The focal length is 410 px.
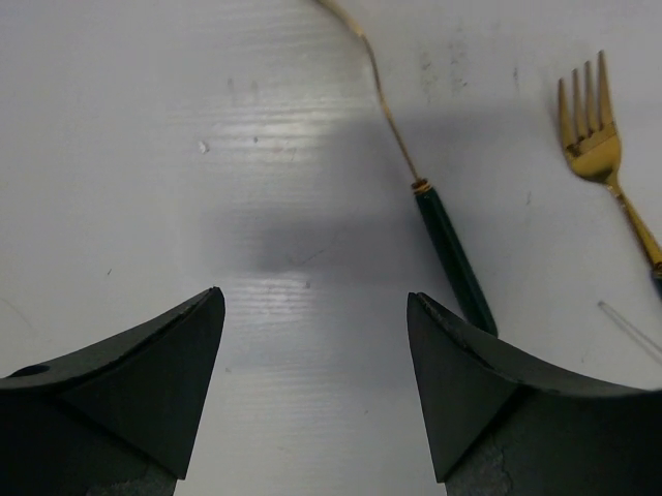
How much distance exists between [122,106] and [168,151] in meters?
0.03

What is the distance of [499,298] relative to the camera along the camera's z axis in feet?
0.65

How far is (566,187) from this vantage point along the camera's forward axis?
184 millimetres

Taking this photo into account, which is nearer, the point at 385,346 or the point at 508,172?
the point at 508,172

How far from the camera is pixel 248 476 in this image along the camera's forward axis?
0.764ft

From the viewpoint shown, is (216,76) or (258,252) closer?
(216,76)

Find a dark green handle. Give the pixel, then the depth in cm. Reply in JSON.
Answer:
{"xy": [455, 258], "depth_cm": 18.7}

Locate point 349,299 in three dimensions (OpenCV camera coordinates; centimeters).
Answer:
(1.0, 2.4, 20.3)

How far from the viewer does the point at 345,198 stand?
0.622 ft

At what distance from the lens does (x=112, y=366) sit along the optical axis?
0.08 m

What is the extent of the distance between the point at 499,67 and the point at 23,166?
22.4cm

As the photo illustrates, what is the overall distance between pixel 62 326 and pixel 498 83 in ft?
0.81

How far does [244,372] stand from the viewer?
0.707ft

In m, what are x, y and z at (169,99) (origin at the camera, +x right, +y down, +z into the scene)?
(-0.072, -0.068, 0.181)

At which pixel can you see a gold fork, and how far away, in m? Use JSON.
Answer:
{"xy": [592, 134], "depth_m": 0.175}

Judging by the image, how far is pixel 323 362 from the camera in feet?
0.70

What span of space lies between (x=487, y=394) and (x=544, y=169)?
14.2 cm

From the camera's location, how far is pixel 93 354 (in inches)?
3.38
